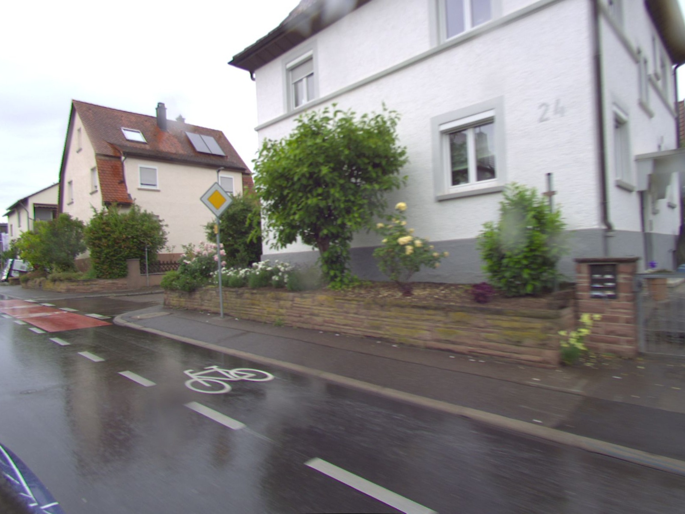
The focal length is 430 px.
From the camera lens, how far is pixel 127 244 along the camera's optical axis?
20414 mm

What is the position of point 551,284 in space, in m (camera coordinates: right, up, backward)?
(2.94, -0.37, -5.94)

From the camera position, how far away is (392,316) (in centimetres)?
665

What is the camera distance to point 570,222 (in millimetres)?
5924

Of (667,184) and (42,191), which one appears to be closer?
(667,184)

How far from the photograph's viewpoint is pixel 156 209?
82.5 feet

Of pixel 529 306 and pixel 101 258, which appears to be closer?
pixel 529 306

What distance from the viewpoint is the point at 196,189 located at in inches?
1059

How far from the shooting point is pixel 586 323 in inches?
215

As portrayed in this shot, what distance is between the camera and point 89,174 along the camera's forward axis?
992 inches

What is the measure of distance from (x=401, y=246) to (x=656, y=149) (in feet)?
18.4

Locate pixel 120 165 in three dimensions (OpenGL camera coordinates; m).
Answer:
(-12.45, 5.02, -24.38)

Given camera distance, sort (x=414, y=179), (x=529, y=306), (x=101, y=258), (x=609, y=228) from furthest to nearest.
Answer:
(x=101, y=258) > (x=414, y=179) > (x=609, y=228) > (x=529, y=306)

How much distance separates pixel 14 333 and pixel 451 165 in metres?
10.1

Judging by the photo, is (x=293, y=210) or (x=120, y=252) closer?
(x=293, y=210)

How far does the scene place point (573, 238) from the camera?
5.88 meters

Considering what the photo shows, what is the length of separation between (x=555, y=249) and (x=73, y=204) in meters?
29.8

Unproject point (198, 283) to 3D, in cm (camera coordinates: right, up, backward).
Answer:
(-380, -68, -1141)

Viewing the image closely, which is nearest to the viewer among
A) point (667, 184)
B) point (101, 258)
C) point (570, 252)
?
point (570, 252)

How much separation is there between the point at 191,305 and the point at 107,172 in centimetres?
1622

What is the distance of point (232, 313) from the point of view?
9.98m

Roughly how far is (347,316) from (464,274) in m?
2.44

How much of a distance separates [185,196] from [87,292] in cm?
833
